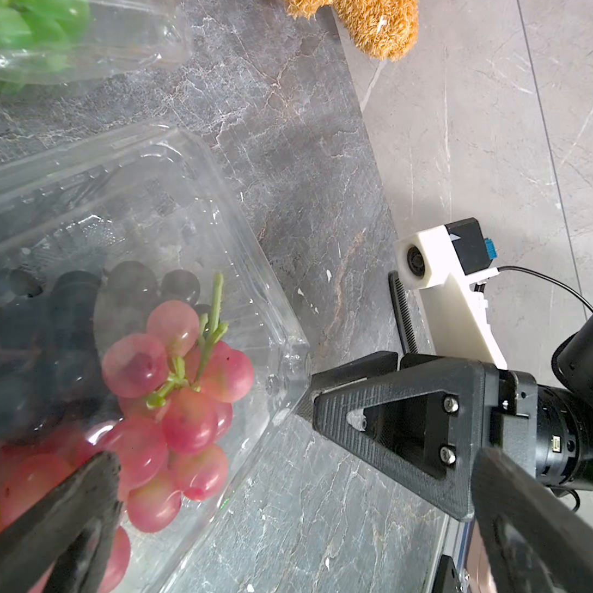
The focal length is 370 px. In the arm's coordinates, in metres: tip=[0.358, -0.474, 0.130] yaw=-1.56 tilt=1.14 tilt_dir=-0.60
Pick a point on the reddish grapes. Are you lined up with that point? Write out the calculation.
Reddish grapes: pixel (171, 412)
Spot straight below the gripper: (161, 463)
Error right in the image ≈ 0.001 m
Error up in the image ≈ 0.017 m
Image right, in the arm's axes = (cos(yaw), sin(yaw)) = (cos(-1.56), sin(-1.56)) = (0.011, -1.000)
Image up, in the arm's axes = (-sin(yaw), cos(yaw)) = (1.000, 0.011)
Move = error right * image right + error up * image up = 0.001 * (0.011, -1.000) + 0.017 * (1.000, 0.011) = (0.017, -0.001) m
Target = tip + move = (0.358, -0.474) + (0.017, -0.001) = (0.375, -0.475) m
Length of the move = sqrt(0.017^2 + (-0.001)^2) = 0.017 m
Lined up (within 0.02 m)? 0.017 < 0.02, so yes
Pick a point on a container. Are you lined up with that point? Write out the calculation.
Container: pixel (171, 196)
Spot straight below the gripper: (161, 463)
Error right in the image ≈ 0.012 m
Error up in the image ≈ 0.128 m
Image right, in the arm's axes = (cos(yaw), sin(yaw)) = (cos(-1.56), sin(-1.56)) = (0.011, -1.000)
Image up, in the arm's axes = (-sin(yaw), cos(yaw)) = (1.000, 0.011)
Move = error right * image right + error up * image up = 0.012 * (0.011, -1.000) + 0.128 * (1.000, 0.011) = (0.128, -0.011) m
Target = tip + move = (0.358, -0.474) + (0.128, -0.011) = (0.486, -0.485) m
Length of the move = sqrt(0.128^2 + (-0.011)^2) = 0.128 m
Lined up (within 0.02 m)? 0.128 >= 0.02, so no
